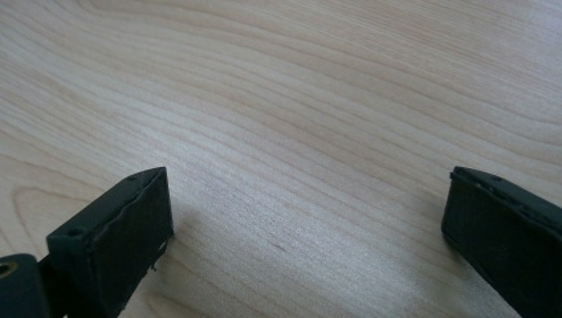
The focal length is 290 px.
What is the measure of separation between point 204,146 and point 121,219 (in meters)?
0.056

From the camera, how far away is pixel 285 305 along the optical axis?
3.46 inches

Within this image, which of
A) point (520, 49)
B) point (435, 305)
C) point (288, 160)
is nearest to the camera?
point (435, 305)

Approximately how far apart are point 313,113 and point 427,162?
0.048 meters

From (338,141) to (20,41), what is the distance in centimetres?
16.6

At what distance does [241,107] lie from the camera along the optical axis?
12.2 cm

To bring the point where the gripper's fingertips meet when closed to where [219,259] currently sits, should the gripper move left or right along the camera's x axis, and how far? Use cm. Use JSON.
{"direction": "left", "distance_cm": 2.9}

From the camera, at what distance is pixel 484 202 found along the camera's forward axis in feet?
0.230

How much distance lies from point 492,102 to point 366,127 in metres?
0.055

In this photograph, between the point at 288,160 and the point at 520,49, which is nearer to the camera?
the point at 288,160

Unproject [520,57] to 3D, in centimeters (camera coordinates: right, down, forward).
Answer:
(10.9, -4.6, 13.0)

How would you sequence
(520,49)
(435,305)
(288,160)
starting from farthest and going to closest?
(520,49)
(288,160)
(435,305)

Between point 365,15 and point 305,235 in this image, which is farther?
point 365,15

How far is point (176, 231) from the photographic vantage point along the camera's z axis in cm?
9.9

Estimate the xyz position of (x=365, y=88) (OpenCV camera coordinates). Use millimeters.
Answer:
(37, -31, 125)

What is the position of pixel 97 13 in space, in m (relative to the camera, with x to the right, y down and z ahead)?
(-0.098, -0.078, 0.154)

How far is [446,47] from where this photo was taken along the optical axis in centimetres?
13.4

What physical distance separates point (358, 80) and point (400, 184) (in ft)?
0.165

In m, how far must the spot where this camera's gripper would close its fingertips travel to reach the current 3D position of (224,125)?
0.038

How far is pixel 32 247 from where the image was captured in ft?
0.322

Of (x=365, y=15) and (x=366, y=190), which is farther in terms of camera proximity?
(x=365, y=15)

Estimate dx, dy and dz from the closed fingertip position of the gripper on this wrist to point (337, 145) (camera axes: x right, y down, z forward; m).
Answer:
(0.013, -0.012, 0.000)

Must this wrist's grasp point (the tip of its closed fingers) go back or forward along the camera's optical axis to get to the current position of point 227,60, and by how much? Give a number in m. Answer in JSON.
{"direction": "forward", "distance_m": 0.022}

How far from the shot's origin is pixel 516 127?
113mm

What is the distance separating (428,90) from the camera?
123mm

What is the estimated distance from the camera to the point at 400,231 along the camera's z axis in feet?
0.318

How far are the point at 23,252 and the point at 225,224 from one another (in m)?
0.069
